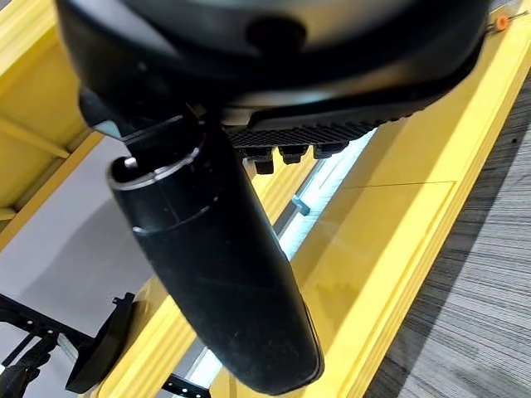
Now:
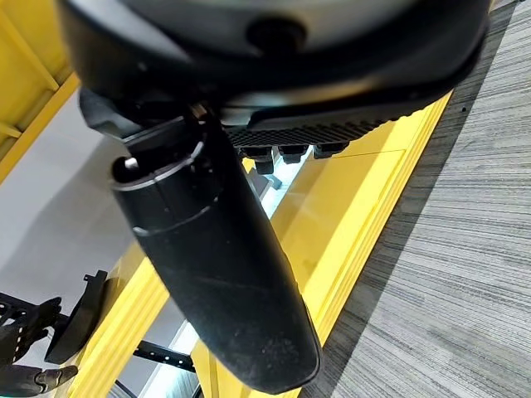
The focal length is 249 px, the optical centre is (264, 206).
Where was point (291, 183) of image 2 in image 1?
[323, 211]
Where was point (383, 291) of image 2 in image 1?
[428, 337]
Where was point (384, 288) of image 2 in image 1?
[429, 334]
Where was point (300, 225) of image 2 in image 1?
[333, 255]
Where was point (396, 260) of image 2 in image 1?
[443, 302]
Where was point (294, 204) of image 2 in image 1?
[325, 233]
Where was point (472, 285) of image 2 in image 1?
out of view
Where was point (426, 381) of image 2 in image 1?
out of view
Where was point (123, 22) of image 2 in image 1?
on the gripper
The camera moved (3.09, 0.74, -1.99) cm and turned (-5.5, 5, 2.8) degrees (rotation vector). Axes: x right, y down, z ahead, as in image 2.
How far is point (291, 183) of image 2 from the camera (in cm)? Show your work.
Same point in image 1: (323, 211)
Lens distortion: small
Corrected for the turn = (323, 211) rotated by (5.5, -5, -2.8) degrees = (300, 185)
Disparity in x = 300 − 291 = 9 px, too small to triangulate
Depth ≈ 99.4 cm
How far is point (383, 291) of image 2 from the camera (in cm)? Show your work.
Same point in image 1: (428, 337)
Lens distortion: small
Corrected for the turn = (428, 337) rotated by (5.5, -5, -2.8) degrees = (398, 295)
Disparity in x = 398 − 383 = 15 px
Pixels from centre = 398 − 264 = 134 px
Depth = (focal length × move right − pixels from centre × move ahead) / disparity = (249 × 3.09 − 134 × (-1.99)) / 15 = (769.41 − (-266.66)) / 15 = 1036.07 / 15 = 69.1 cm
